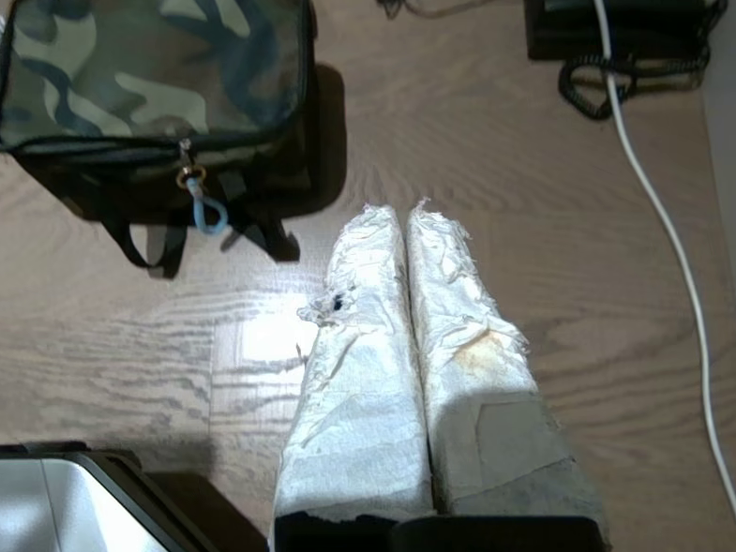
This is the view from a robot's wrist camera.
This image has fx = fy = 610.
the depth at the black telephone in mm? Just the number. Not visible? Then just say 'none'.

710

